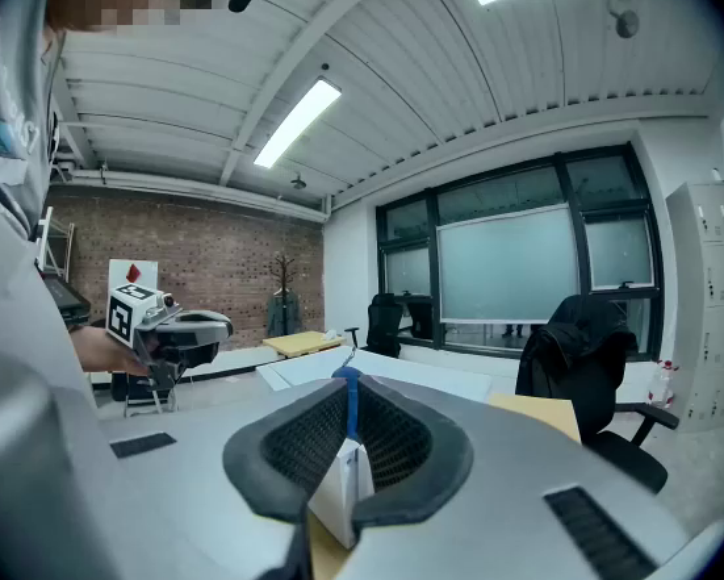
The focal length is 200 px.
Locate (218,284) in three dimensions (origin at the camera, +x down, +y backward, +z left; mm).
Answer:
(-54, -2425, 2016)

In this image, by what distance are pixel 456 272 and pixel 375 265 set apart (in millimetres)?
1228

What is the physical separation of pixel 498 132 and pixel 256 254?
11.689ft

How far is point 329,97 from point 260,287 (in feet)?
8.610

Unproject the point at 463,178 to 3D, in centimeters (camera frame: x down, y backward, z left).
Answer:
(-144.9, -224.0, -134.6)

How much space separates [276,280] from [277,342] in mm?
1565

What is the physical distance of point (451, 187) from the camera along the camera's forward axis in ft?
7.836

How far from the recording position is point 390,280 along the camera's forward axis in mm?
3113

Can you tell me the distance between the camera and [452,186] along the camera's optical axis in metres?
2.372

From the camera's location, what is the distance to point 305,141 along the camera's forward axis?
6.162ft

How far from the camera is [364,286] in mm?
3036

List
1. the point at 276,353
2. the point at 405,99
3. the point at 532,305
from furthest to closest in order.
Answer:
the point at 276,353 → the point at 532,305 → the point at 405,99

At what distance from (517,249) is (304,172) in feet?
9.632

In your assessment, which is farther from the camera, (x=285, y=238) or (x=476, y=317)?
(x=285, y=238)

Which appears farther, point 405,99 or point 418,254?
point 418,254

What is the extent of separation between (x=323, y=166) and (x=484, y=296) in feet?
8.783

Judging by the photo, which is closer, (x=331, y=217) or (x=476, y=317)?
(x=476, y=317)

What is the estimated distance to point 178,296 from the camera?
2032mm

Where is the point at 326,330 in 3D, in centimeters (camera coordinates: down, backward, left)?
(78.0, -371.5, 67.1)

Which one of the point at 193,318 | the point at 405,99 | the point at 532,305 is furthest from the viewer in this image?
the point at 532,305

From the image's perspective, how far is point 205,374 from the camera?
2.195 metres

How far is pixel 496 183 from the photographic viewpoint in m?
2.036

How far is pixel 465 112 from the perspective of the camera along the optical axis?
1.434 metres
